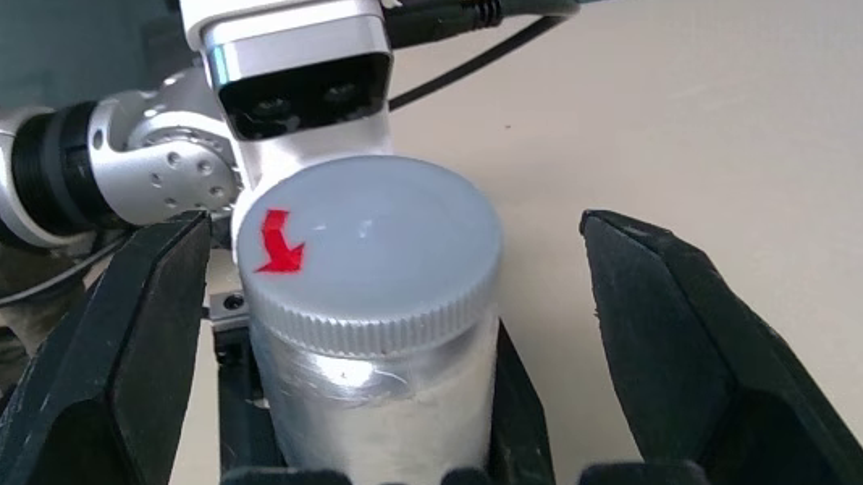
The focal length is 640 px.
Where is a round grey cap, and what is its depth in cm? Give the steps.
Position in the image: (367, 254)
Endpoints: (238, 256), (500, 256)
Apparent span = 500 - 238 = 262 px
Physical span ~ 4.9 cm
Depth = focal length * physical span / apparent span = 640 * 4.9 / 262 = 12.0 cm
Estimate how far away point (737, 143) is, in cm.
46.6
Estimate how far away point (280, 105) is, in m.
0.170
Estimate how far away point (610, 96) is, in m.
0.562
